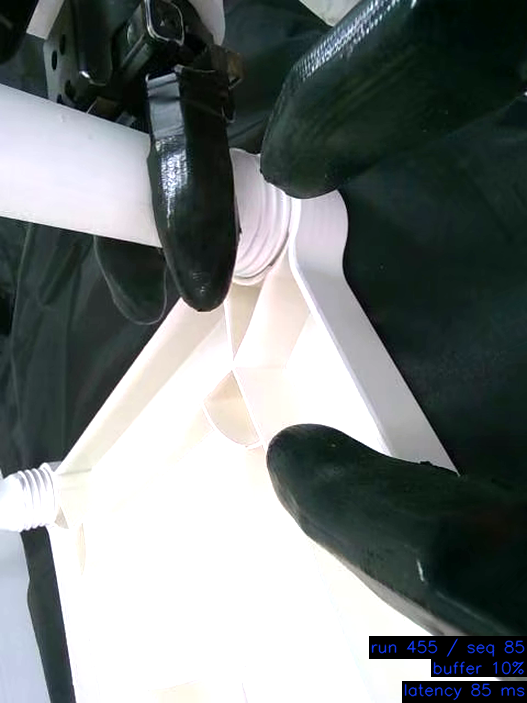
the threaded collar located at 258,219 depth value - 149 millimeters
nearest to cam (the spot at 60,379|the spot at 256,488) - the spot at 256,488
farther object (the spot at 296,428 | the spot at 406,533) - the spot at 296,428
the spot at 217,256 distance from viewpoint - 132 millimeters
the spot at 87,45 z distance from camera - 131 millimeters
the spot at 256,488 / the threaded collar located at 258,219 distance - 106 millimeters
